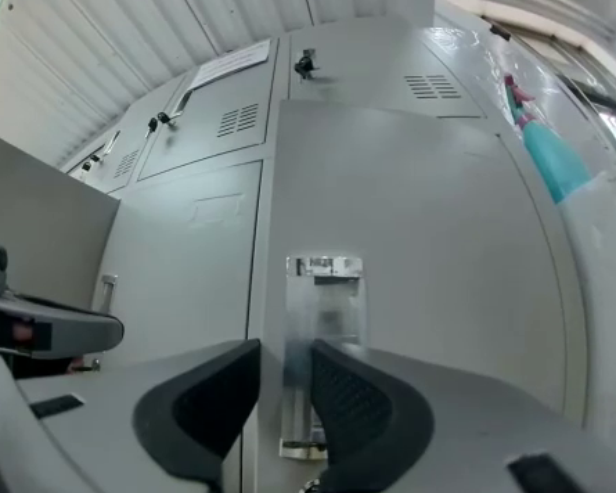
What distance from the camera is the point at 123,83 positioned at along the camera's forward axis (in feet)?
3.416

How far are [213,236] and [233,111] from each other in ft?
0.759

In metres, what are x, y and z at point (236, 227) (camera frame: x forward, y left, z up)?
(0.212, 0.076, 0.020)

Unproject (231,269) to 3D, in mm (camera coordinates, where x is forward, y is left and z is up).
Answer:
(197, 75, -23)

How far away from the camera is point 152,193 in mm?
270

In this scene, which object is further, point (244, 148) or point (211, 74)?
point (211, 74)

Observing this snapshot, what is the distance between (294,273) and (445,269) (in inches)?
4.92

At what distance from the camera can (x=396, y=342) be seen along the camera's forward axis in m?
0.145

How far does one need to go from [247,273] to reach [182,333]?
9.5 centimetres

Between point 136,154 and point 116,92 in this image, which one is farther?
point 116,92

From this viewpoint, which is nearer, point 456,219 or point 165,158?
point 456,219

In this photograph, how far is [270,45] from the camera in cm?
37.7

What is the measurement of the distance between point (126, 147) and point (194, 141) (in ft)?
0.895

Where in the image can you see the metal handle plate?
(323,290)

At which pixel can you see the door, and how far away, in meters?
[433, 247], 0.160 meters

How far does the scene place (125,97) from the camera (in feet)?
3.807

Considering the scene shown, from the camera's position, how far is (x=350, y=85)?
0.258 m

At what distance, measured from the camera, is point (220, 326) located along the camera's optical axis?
179mm

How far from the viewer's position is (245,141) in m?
0.259
